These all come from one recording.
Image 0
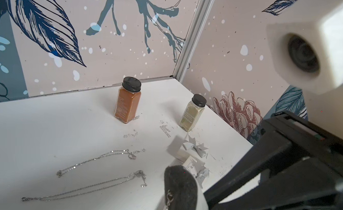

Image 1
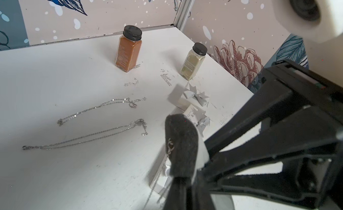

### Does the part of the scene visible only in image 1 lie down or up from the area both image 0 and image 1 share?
down

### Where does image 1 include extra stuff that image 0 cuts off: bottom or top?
bottom

